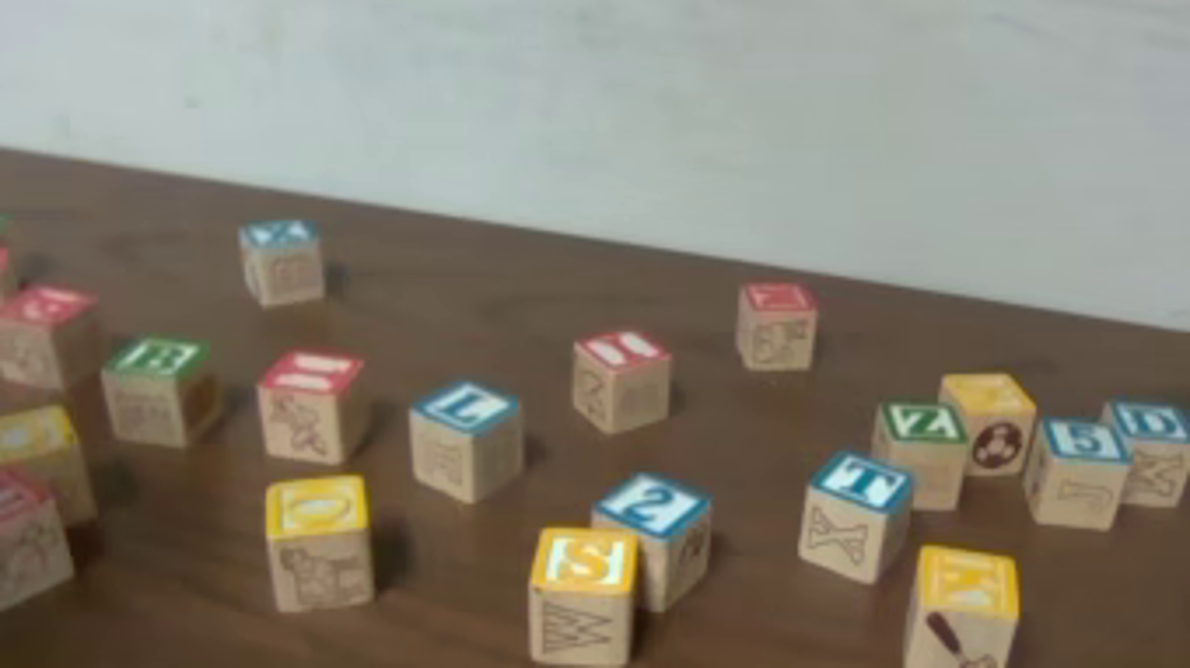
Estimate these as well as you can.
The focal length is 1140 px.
Operator: Measure the yellow-topped cube near x=316, y=508 for me, longest side. Use mm.
Robot: 40
Operator: Compute the depth of the yellow-topped cube near x=316, y=508 in camera coordinates. Use mm.
Robot: 354
Operator: Is the breadth of the yellow-topped cube near x=316, y=508 smaller than 10 mm? Write 1 for yes and 0 for no.
Robot: 0
